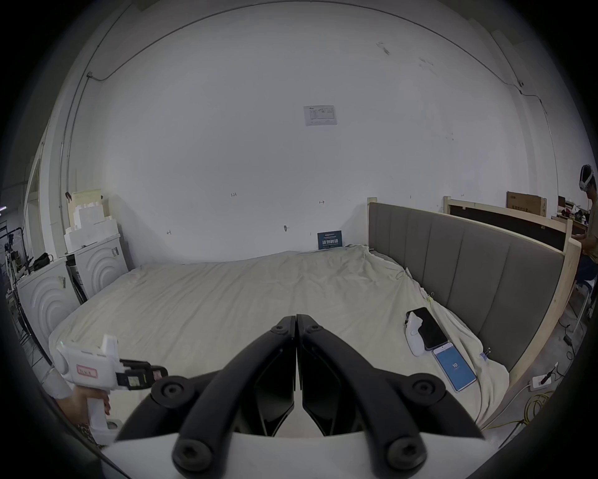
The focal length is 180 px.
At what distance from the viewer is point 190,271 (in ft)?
3.425

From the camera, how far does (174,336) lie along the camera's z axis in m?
0.462

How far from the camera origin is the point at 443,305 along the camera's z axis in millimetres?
438

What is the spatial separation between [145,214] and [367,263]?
70.04 inches

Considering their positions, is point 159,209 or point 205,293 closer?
point 205,293

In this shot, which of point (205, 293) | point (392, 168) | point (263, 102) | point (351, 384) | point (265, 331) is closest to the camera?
point (351, 384)

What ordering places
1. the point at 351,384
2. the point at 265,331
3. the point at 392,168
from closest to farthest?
the point at 351,384, the point at 265,331, the point at 392,168

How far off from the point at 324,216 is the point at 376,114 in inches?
35.95

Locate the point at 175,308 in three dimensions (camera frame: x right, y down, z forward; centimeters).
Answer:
(-55.3, 30.3, 62.4)

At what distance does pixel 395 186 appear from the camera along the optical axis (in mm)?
1200

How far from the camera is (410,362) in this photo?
0.319 metres

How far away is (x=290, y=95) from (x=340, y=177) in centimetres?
72.0

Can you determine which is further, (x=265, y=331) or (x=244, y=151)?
(x=244, y=151)

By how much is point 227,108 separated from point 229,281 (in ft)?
3.947

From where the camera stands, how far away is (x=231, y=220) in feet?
4.007

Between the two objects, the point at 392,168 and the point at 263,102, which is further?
the point at 392,168

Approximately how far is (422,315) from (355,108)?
1354 millimetres

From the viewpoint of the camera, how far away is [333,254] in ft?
3.661

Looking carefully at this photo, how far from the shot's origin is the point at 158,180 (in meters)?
1.104

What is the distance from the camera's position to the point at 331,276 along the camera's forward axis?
2.678 feet

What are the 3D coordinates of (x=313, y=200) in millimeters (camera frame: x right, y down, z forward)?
(97, -274, 1213)

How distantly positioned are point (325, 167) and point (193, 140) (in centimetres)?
102.1

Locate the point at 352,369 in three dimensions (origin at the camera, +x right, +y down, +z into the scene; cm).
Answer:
(2.0, 4.9, 5.4)
